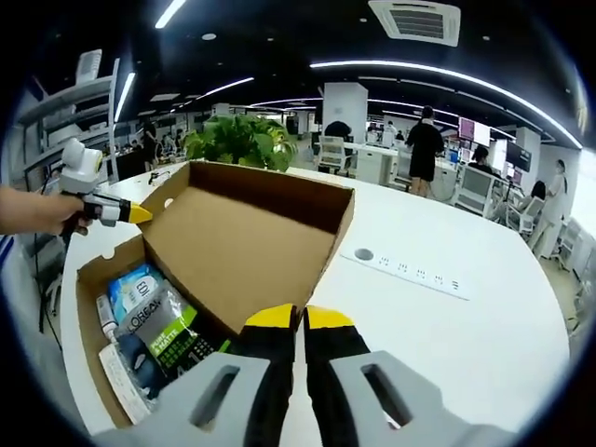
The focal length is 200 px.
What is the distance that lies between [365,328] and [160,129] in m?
7.107

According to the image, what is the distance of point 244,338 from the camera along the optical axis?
0.240 feet

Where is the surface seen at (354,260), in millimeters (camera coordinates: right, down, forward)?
(109, 78, 370)

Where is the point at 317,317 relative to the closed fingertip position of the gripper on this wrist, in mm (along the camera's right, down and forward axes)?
(-2, -5, -34)

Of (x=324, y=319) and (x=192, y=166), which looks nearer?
(x=324, y=319)

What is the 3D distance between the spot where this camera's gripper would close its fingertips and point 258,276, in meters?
0.071

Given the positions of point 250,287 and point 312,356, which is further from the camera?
point 250,287

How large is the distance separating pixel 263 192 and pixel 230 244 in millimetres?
80

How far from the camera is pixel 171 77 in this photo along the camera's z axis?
320.1 cm

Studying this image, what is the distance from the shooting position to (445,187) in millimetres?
2129

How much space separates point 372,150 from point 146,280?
306.0 cm

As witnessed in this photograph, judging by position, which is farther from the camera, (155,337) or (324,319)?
(155,337)

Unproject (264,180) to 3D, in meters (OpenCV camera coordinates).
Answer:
(-0.043, -0.051, 0.240)

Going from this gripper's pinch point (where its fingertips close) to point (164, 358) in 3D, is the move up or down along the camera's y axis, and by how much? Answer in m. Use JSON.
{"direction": "down", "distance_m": 0.080}

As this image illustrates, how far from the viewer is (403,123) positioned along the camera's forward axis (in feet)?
15.760

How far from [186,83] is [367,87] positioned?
204.80 inches

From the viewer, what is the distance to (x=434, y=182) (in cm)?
222.7

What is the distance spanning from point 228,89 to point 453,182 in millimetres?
6294

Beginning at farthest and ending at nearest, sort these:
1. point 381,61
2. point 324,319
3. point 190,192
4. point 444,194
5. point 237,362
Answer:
1. point 381,61
2. point 444,194
3. point 190,192
4. point 324,319
5. point 237,362

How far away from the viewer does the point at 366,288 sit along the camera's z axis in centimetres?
30.0

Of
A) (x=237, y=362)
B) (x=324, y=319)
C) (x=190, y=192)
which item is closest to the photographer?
(x=237, y=362)

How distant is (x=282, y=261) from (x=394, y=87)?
6025 mm

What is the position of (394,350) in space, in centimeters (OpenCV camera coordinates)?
(12.4, 16.8, 19.0)

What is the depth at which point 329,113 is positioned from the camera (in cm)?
500.5

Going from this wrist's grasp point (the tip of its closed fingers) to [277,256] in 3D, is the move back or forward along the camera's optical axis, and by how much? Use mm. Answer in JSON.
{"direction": "forward", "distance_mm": 63}

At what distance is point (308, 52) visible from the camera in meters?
2.934

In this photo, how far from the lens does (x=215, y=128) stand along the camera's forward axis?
1.522ft
